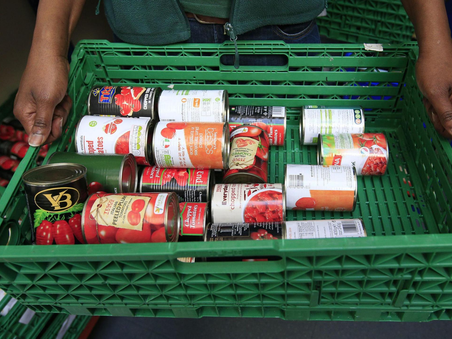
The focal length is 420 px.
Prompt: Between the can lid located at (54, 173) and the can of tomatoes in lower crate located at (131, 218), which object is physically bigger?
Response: the can of tomatoes in lower crate

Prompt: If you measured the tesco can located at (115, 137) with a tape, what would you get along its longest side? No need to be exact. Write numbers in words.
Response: eleven centimetres

